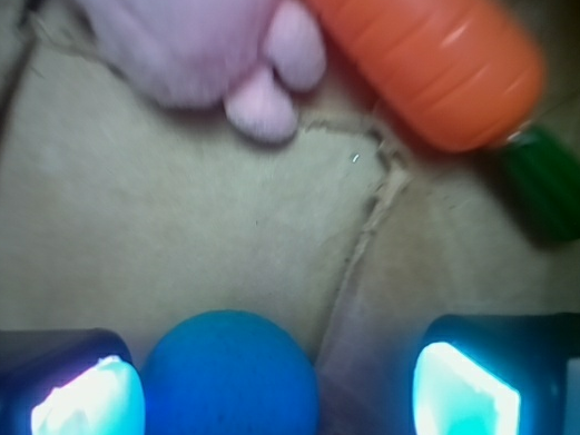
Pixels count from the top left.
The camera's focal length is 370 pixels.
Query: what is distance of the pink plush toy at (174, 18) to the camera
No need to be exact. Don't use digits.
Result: seven centimetres
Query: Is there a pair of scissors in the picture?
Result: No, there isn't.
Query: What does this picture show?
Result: A pink plush toy, an orange toy carrot with a green end and a round blue object sit on a worn brown surface, with two dark gripper fingers glowing brightly at the bottom edge.
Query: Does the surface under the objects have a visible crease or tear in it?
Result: Yes, a rough torn line runs across the brown surface.
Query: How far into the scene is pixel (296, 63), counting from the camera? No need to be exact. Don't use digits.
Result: eight centimetres
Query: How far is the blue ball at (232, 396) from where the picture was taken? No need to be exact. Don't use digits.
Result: seven centimetres
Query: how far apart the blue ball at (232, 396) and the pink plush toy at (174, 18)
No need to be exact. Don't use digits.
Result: seven centimetres
